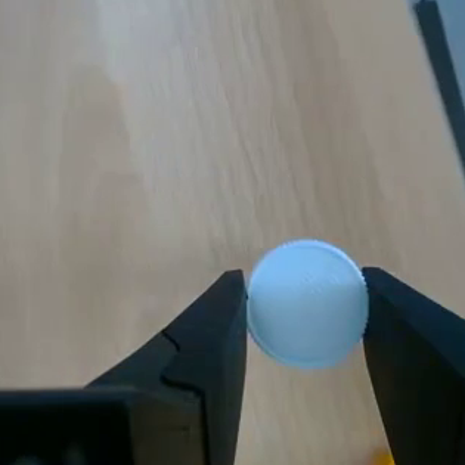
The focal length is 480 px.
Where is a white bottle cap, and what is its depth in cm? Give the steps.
Pixel: (307, 303)
Opposite edges: (307, 239), (307, 368)
Apparent size = 368 - 239 = 129 px
Real size ≈ 2.7 cm
Distance = focal length * real size / apparent size = 480 * 2.7 / 129 = 10.0 cm
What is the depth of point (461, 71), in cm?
117.0
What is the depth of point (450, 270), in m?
0.175
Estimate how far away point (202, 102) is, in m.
0.179
